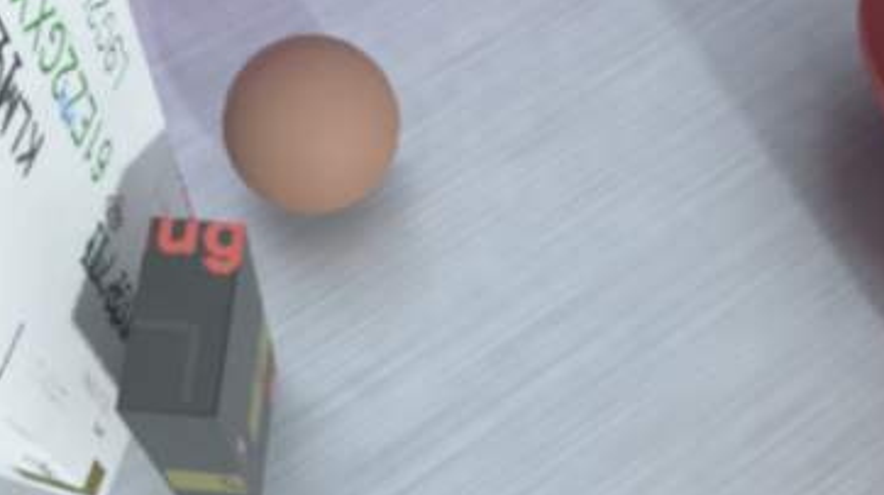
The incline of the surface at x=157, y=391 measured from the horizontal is 0 deg.
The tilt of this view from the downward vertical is 25 deg.
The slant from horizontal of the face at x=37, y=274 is 90 deg.
